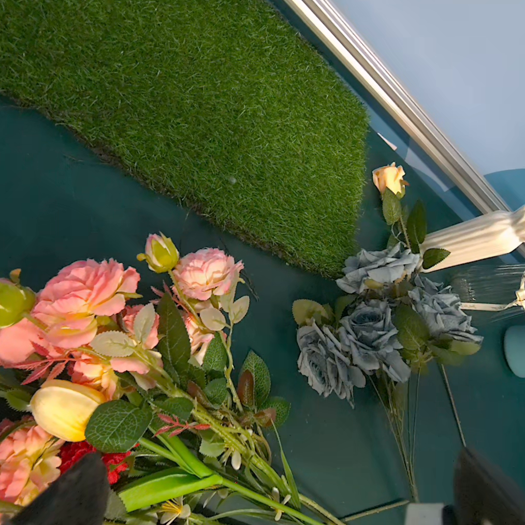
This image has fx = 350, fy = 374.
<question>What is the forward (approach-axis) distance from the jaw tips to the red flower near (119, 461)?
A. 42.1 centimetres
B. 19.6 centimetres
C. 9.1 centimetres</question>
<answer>C.</answer>
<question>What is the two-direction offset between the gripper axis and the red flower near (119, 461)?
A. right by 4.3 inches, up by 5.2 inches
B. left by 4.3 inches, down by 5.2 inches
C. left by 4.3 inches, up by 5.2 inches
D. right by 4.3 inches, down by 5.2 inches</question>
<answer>B.</answer>
